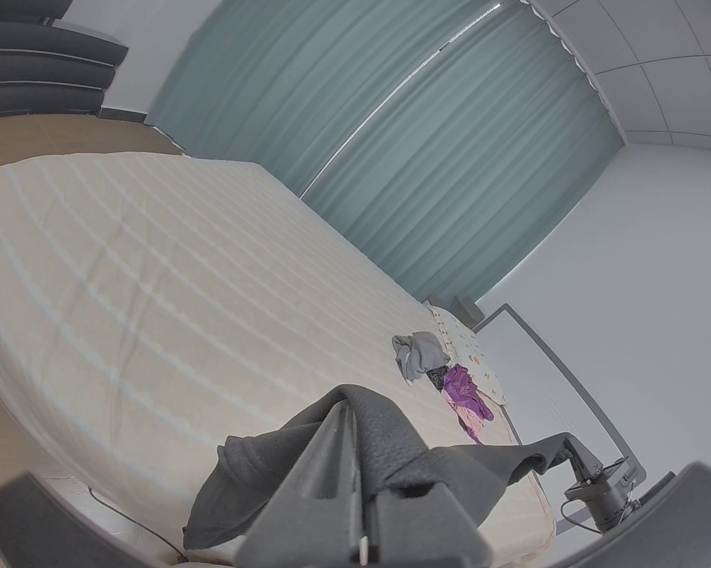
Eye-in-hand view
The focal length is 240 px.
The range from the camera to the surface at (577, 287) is 48 inches.
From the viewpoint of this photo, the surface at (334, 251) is 45 inches away.
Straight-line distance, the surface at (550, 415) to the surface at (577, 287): 34 inches.
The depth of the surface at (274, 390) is 15 inches.
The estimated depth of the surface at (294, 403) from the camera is 16 inches.
